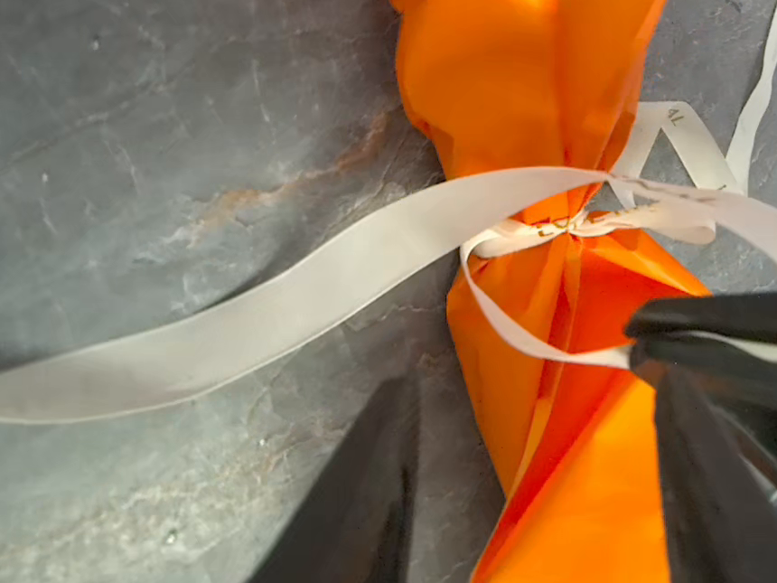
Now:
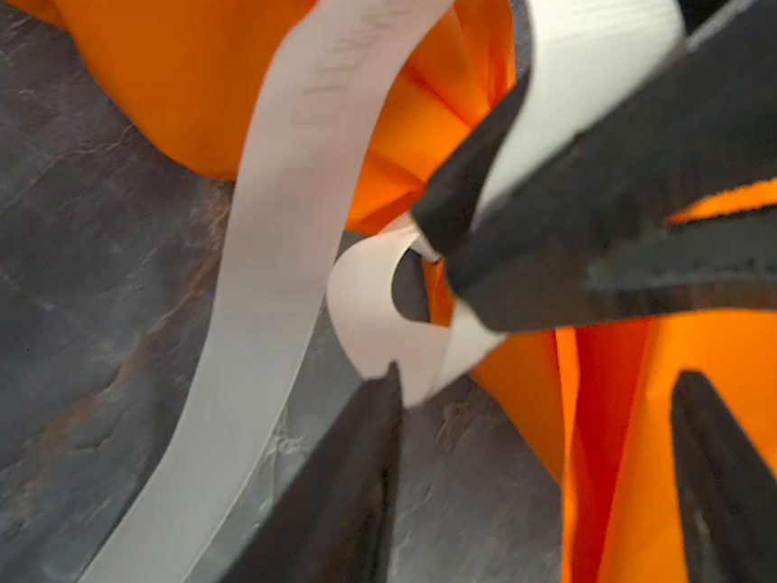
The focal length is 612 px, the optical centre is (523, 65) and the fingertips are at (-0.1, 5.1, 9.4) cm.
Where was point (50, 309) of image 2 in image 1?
[266, 120]
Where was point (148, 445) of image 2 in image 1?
[270, 250]
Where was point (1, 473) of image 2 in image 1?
[194, 203]
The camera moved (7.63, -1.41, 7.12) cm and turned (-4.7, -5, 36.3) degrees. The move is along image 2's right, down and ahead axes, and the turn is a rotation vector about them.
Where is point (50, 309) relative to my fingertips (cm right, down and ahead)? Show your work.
Match in image 1: (266, 120)
Lens distortion: small
Corrected for the turn = (266, 120) rotated by (4.7, 5, -36.3) degrees = (389, 192)
Shift in x = 389 - 50 = 339 px
Pixels from centre = 389 - 523 = -134 px
Depth = (focal length · move right - pixels from centre · move ahead) / shift = (612 · 7.63 - (-134) · 7.12) / 339 = (4669.56 - (-954.08)) / 339 = 5623.64 / 339 = 16.6 cm
Right of the camera ≈ -12.9 cm
Down from the camera ≈ 6.2 cm
From the fingertips = (right, down, depth) - fingertips = (-12.9, 6.2, 16.6) - (-0.1, 5.1, 9.4) = (-12.8, 1.1, 7.2) cm
Would the fingertips close on that exact spot? no
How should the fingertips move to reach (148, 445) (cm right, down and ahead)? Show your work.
Match in image 1: (270, 250)
Lens distortion: small
Corrected for the turn = (270, 250) rotated by (4.7, 5, -36.3) degrees = (467, 287)
Shift in x = 467 - 148 = 319 px
Pixels from centre = 467 - 523 = -56 px
Depth = (focal length · move right - pixels from centre · move ahead) / shift = (612 · 7.63 - (-56) · 7.12) / 319 = (4669.56 - (-398.72)) / 319 = 5068.28 / 319 = 15.9 cm
Right of the camera ≈ -9.8 cm
Down from the camera ≈ 9.3 cm
From the fingertips = (right, down, depth) - fingertips = (-9.8, 9.3, 15.9) - (-0.1, 5.1, 9.4) = (-9.7, 4.2, 6.5) cm
Would the fingertips close on that exact spot? no
